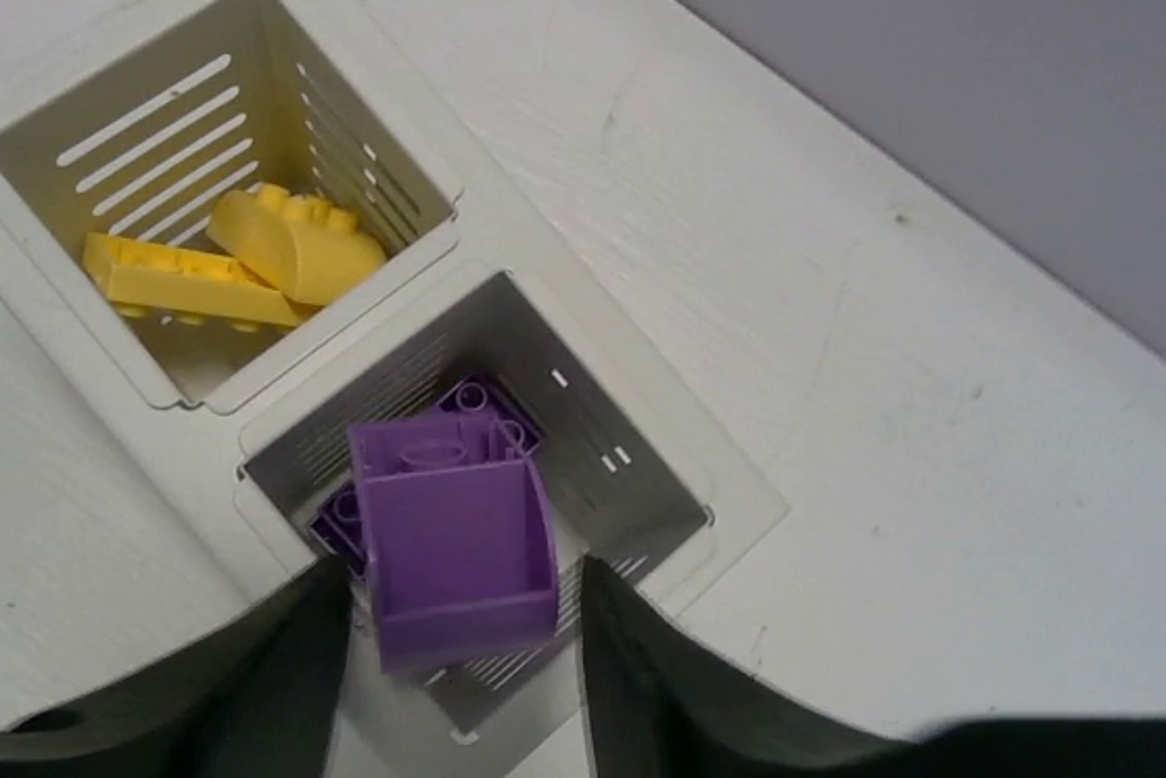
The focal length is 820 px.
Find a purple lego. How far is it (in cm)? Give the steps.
Location: (458, 530)
Opposite edges: (365, 549), (551, 525)
Span in the image = √((551 - 365)² + (549 - 525)²) = 188 px
Physical span ≈ 3.1 cm
Depth = focal length · physical span / span in the image = 820 · 3.1 / 188 = 13.5 cm
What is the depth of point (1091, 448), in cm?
35.0
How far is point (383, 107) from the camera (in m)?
0.189
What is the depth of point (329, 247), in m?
0.235
